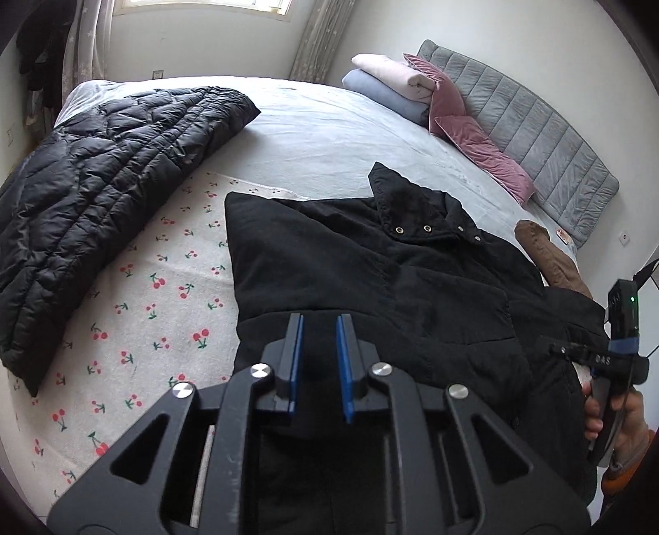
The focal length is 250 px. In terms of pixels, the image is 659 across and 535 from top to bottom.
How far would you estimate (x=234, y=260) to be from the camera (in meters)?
0.199

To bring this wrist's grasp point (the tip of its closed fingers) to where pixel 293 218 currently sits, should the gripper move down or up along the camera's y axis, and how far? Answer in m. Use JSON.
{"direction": "up", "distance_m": 0.078}

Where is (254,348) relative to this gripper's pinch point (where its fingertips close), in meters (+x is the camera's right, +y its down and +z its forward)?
(-0.039, 0.014, 0.011)

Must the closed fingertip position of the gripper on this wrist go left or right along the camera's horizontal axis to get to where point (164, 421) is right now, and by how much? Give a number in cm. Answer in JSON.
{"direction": "left", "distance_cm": 4.4}

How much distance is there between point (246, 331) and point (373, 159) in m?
0.482

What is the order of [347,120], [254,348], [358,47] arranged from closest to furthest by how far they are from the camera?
[254,348], [347,120], [358,47]

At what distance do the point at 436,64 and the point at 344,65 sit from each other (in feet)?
3.009

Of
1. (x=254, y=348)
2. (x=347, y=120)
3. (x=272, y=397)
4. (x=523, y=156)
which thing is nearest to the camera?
(x=272, y=397)

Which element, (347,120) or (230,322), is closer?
(230,322)

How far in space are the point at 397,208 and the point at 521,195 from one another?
108.0 centimetres

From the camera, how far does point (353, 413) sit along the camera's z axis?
6.7cm

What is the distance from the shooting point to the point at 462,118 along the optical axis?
1.109m

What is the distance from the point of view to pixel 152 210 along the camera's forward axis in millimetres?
206

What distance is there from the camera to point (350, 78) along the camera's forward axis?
1.284 m

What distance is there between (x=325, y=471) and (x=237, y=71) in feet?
7.556

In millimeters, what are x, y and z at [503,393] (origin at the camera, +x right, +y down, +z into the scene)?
(188, 133, 187)

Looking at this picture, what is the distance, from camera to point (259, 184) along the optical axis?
30.6cm

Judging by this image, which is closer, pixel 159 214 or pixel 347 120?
pixel 159 214

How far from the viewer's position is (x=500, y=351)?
22.1cm

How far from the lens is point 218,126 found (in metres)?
0.290

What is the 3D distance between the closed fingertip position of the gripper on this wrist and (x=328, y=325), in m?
0.030

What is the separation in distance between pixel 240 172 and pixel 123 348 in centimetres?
26.1

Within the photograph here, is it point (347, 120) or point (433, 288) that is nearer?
point (433, 288)

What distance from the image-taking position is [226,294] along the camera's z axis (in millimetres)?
191

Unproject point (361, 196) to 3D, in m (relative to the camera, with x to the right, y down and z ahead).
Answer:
(0.061, -0.104, 0.375)

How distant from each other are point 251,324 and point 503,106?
181.4cm

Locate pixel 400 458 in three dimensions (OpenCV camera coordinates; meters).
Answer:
(0.018, 0.044, 0.044)
